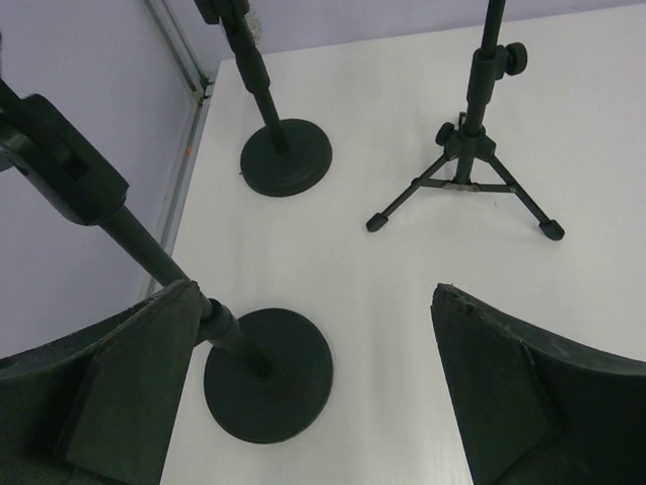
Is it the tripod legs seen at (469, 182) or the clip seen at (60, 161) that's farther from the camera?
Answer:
tripod legs
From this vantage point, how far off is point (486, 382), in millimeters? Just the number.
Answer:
103
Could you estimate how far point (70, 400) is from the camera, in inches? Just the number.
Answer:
2.8
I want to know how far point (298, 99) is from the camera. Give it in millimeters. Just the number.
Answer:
527
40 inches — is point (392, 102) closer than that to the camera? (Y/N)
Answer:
Y
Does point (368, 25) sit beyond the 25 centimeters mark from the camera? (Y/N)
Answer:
Y
